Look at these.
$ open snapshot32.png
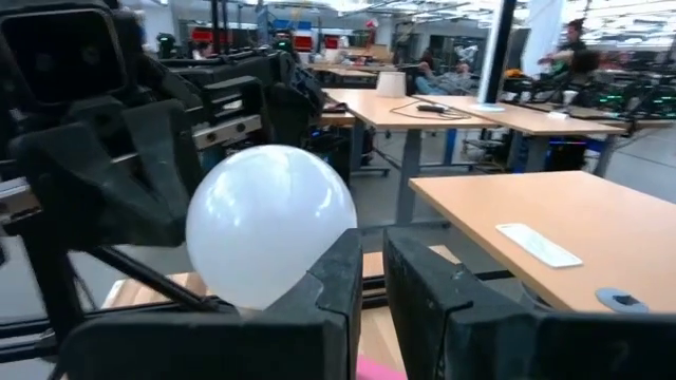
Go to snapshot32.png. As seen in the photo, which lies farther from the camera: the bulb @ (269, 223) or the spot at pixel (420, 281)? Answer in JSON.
{"result": "bulb @ (269, 223)"}
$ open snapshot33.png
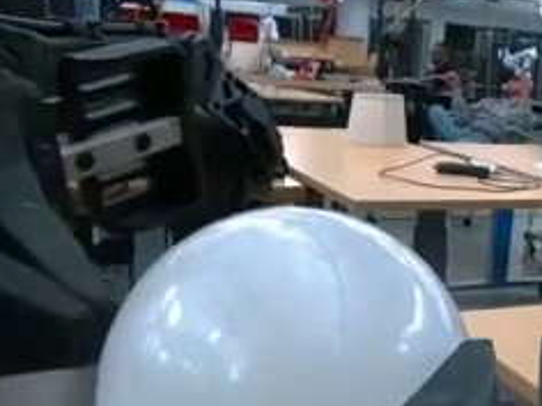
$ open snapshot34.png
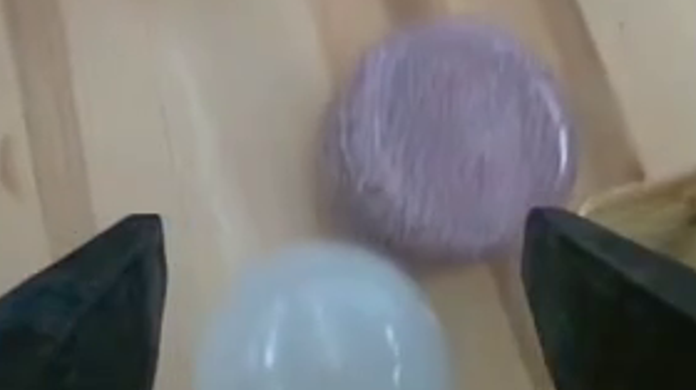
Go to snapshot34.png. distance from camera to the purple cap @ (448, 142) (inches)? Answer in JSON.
{"result_in": 7.6}
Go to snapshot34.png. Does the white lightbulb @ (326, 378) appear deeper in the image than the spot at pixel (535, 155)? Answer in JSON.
{"result": false}
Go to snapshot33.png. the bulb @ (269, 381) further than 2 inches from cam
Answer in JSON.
{"result": true}
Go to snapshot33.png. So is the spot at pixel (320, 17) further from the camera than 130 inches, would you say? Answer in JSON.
{"result": true}
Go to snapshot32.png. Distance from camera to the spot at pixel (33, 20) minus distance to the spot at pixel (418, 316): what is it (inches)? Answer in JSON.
{"result_in": 2.5}
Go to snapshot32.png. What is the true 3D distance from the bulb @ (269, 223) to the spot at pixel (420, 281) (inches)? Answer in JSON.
{"result_in": 1.8}
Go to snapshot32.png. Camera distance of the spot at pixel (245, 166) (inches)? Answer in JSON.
{"result_in": 4.1}
